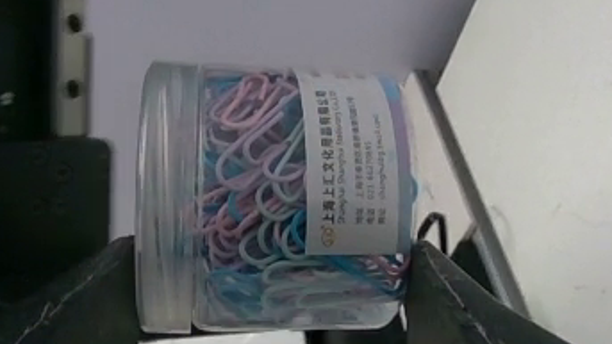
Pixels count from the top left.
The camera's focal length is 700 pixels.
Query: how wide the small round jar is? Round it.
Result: 5 cm.
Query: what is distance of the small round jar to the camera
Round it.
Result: 13 cm.
